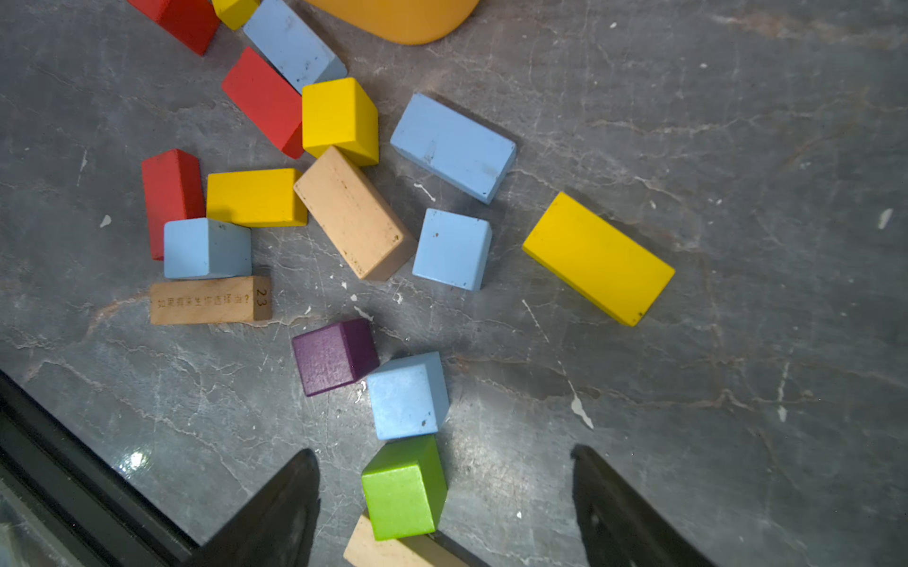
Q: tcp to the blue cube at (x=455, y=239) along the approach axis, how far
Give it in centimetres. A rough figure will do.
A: About 7 centimetres.
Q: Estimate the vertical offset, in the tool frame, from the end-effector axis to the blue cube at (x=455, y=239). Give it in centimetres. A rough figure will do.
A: In the gripper frame, the vertical correction needed to align with the blue cube at (x=455, y=239) is 4 centimetres up.
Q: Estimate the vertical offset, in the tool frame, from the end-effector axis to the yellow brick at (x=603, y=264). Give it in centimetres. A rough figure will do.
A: It's 3 centimetres up in the gripper's frame.
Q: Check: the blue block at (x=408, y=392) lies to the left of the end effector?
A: Yes
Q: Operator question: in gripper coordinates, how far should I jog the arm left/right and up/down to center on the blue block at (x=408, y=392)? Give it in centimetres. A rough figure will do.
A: The gripper should go 2 centimetres left and 2 centimetres down.
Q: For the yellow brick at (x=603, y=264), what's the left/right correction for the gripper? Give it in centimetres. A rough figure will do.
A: Looks like 7 centimetres right.
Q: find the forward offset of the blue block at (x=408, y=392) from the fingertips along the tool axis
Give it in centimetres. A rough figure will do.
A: Close to 5 centimetres.
